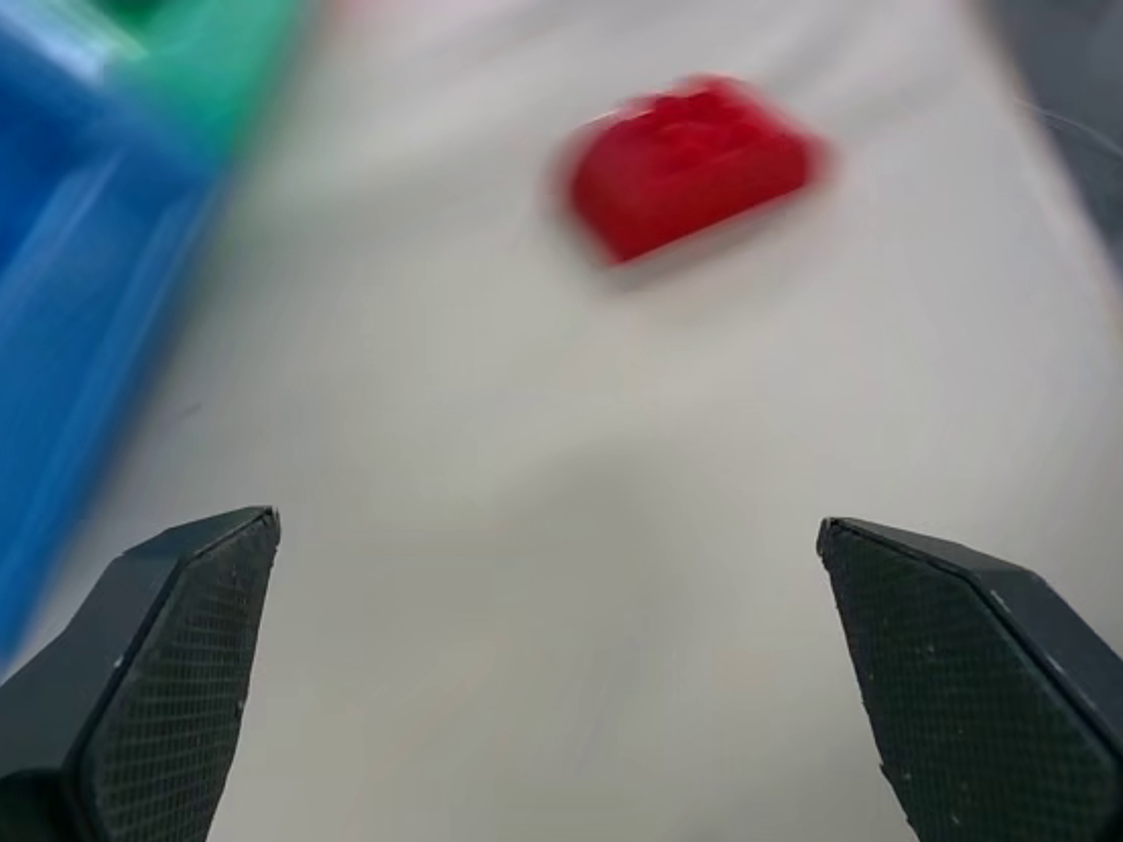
From end to end, how long is the red block?
Options: 0.02 meters | 0.05 meters | 0.03 meters
Answer:
0.05 meters
Estimate depth: the red block.
Options: 0.33 meters | 0.17 meters
Answer:
0.17 meters
